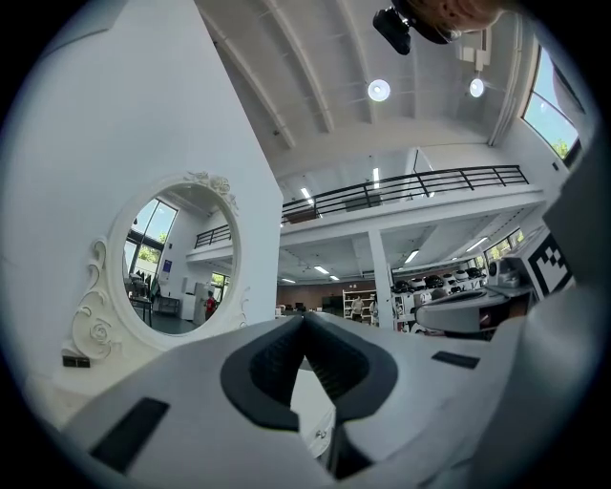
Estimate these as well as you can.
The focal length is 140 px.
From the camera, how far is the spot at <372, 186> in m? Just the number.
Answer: 3.18
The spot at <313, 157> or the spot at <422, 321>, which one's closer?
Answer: spot at <422, 321>
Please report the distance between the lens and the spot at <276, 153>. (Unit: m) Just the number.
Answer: 4.67
